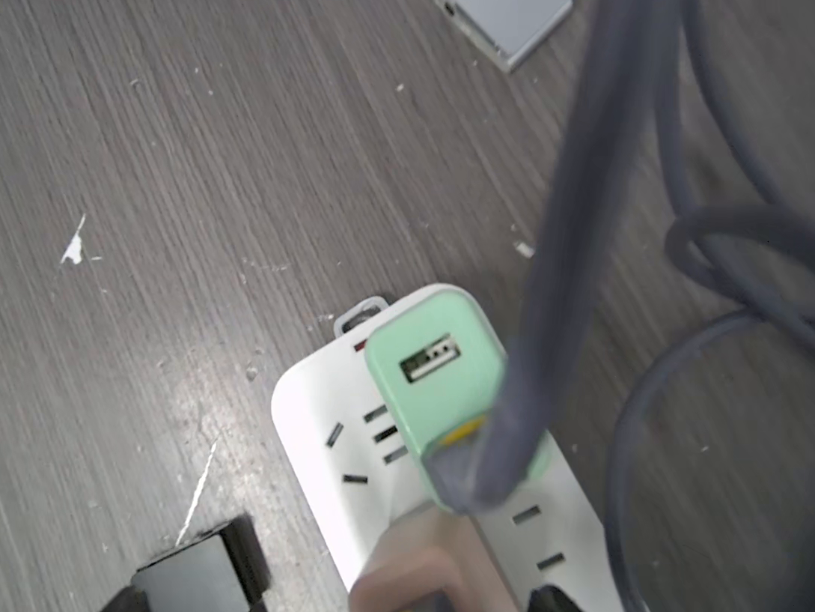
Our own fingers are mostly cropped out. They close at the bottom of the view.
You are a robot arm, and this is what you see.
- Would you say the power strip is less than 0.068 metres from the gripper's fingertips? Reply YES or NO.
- YES
